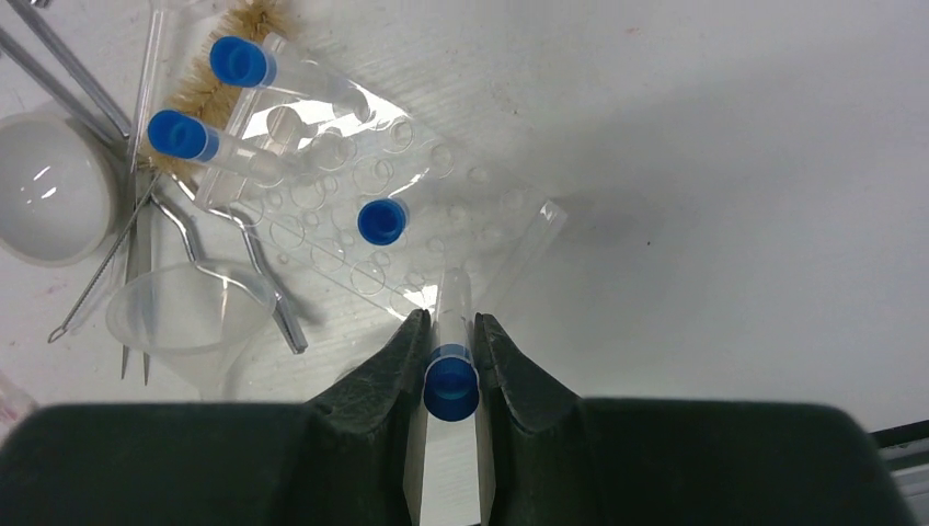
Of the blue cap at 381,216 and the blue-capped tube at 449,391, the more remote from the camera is the blue cap.
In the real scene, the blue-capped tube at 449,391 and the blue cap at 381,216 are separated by 5.8 cm, point to point.
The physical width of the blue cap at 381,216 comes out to 1.4 cm.
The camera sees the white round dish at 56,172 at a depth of 20.7 cm.
